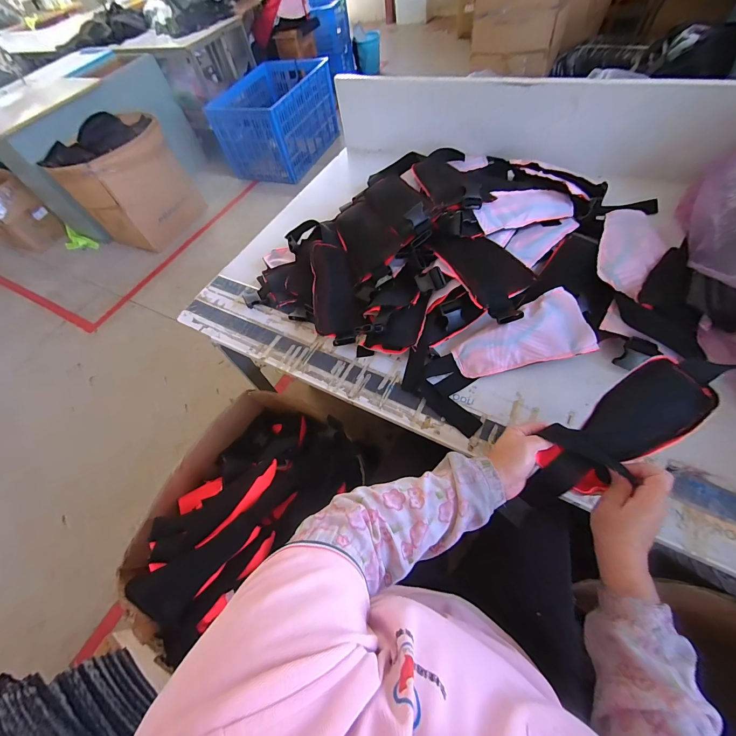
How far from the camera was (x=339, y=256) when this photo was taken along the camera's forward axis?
2.556 ft

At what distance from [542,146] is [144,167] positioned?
2241mm

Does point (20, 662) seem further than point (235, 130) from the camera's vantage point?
No

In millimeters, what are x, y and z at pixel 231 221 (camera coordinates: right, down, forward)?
(-895, -962, 2130)

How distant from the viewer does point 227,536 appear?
0.681m

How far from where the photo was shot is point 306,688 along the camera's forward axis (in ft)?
0.517

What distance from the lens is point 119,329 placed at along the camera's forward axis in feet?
6.232

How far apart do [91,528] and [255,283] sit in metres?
1.328

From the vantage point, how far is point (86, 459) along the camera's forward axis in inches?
58.72

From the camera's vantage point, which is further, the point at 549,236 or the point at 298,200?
the point at 298,200

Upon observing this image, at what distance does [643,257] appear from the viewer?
0.631 meters

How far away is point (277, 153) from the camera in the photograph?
224.1cm

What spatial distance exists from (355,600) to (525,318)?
21.25 inches

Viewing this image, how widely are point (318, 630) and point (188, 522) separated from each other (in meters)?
0.659

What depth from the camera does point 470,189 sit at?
2.214ft

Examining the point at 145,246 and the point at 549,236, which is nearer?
the point at 549,236

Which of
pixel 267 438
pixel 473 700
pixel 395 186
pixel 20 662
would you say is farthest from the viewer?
pixel 20 662

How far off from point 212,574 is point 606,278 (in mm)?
946

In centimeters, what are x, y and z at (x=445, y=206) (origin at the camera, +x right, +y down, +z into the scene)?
(16.5, -34.5, 69.5)

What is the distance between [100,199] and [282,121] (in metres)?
1.195

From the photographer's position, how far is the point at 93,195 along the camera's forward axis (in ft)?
6.166

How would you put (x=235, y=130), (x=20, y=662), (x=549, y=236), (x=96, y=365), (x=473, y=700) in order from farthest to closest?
(x=235, y=130), (x=96, y=365), (x=20, y=662), (x=549, y=236), (x=473, y=700)

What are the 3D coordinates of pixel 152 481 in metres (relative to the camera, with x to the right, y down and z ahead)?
(-0.932, 0.490, 1.404)
